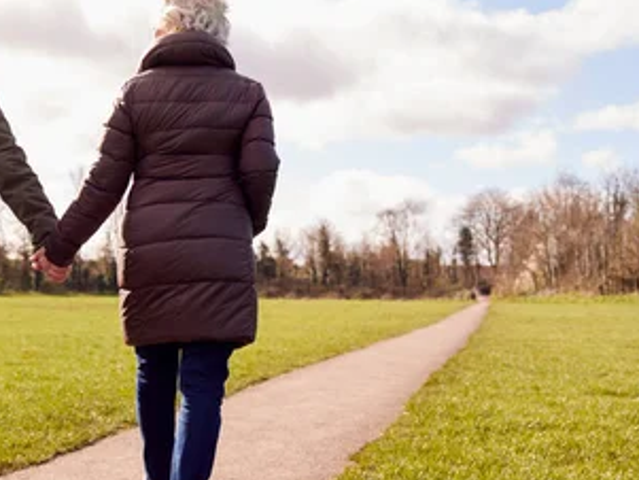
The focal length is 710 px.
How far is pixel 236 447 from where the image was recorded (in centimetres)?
563

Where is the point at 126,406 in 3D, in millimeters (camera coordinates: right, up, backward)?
(-2056, -1782, -7526)

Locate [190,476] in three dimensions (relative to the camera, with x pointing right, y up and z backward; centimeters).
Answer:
(-60, -110, -325)

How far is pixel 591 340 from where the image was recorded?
1728 cm

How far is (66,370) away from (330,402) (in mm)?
4974

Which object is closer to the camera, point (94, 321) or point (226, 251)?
point (226, 251)

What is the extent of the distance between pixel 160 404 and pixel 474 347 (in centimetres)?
1257

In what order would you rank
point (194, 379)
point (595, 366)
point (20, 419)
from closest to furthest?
point (194, 379) < point (20, 419) < point (595, 366)

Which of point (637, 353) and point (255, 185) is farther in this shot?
point (637, 353)

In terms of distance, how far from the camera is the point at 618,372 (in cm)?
1068

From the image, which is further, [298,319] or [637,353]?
[298,319]

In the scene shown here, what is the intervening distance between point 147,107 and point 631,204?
83.9m

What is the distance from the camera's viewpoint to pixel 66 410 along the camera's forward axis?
286 inches

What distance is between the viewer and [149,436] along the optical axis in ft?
12.3

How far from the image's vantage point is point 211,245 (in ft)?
11.1

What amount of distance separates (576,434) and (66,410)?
4984mm

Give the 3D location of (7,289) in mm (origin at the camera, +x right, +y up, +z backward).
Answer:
(-32345, -5261, -74095)

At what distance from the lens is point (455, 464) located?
4.97m

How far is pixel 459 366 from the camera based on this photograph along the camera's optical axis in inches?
451

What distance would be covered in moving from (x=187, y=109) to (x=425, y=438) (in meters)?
3.64

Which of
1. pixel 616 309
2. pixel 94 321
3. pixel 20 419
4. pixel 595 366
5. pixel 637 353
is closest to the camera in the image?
pixel 20 419

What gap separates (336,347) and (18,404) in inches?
322

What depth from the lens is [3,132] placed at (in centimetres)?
356
